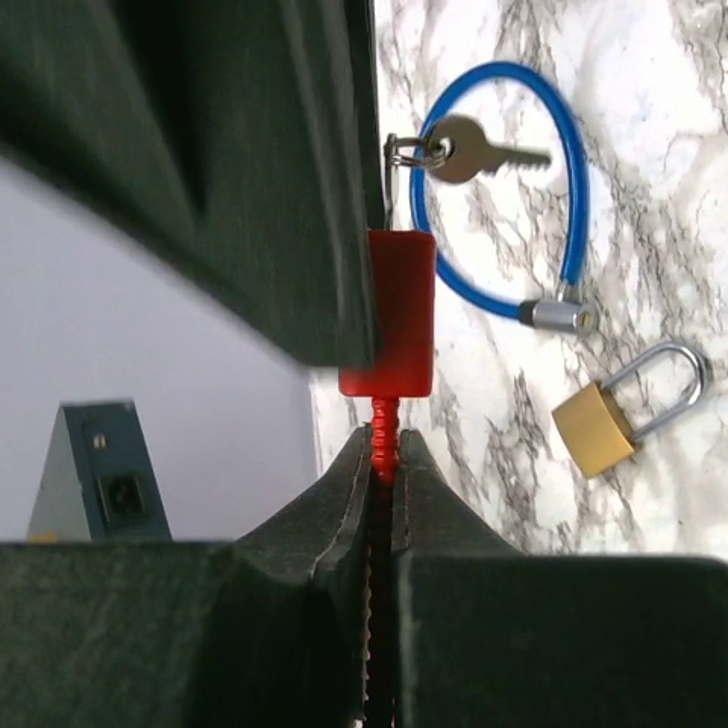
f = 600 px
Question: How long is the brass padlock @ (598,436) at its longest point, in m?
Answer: About 0.113m, I think.

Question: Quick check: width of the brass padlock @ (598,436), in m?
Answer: Maybe 0.046m.

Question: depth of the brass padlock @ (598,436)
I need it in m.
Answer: 0.415m or so.

